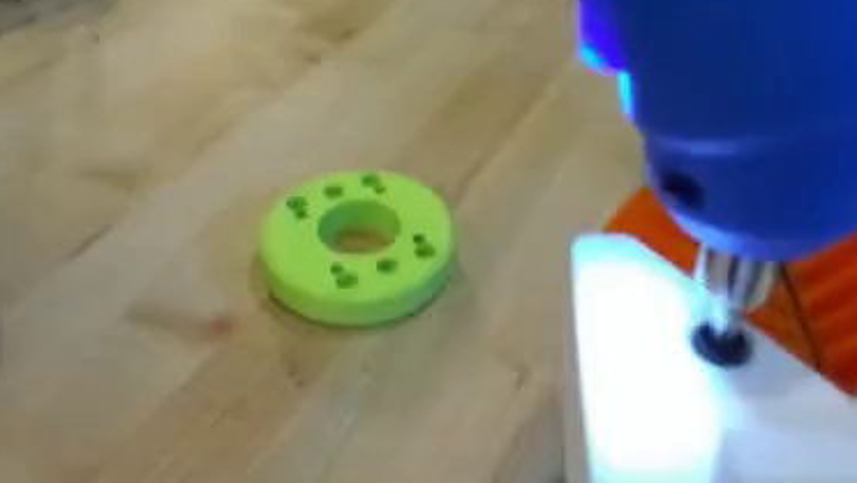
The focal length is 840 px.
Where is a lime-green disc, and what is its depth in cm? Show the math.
Pixel: (354, 234)
Edge pixels: (262, 248), (453, 248)
Size in pixels = 453 - 262 = 191 px
True size ≈ 8.5 cm
Distance from the camera = focal length × true size / size in pixels = 840 × 8.5 / 191 = 37.4 cm
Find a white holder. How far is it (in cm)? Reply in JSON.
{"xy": [17, 5], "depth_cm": 53.3}
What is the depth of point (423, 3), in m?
0.619
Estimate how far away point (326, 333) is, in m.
0.363
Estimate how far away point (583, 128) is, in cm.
51.2
